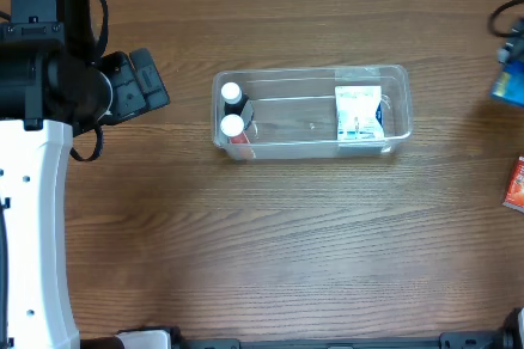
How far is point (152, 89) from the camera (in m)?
0.59
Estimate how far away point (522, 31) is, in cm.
73.1
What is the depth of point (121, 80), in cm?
57.1
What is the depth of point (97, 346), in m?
0.44
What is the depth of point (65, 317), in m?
0.40
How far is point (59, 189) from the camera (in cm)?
41.6
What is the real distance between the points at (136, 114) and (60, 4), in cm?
15.1
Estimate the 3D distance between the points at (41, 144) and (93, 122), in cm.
17.0
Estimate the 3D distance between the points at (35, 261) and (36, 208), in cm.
3.6
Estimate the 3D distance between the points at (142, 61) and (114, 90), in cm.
5.5
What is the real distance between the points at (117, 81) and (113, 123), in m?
0.04
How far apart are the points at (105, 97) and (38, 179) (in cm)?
16.0
